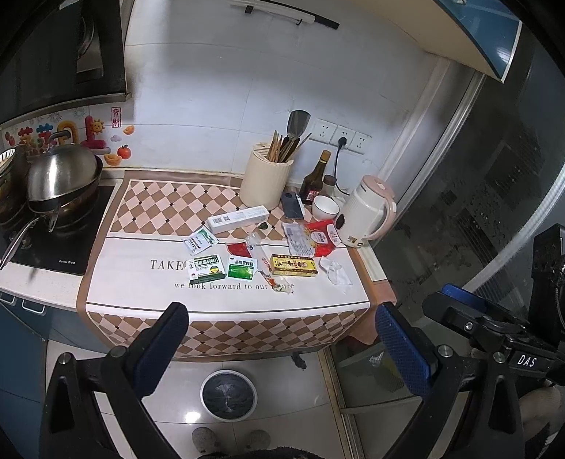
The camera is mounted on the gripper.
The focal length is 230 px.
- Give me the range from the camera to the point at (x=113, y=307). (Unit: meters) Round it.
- 0.40 meters
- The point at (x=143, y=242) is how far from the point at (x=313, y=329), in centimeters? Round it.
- 58 centimeters
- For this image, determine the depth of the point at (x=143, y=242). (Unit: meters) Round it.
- 0.56 meters
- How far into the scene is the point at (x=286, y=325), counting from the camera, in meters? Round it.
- 0.58 meters
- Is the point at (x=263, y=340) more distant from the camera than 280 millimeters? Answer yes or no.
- Yes
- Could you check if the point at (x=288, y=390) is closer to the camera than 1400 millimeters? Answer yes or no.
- Yes
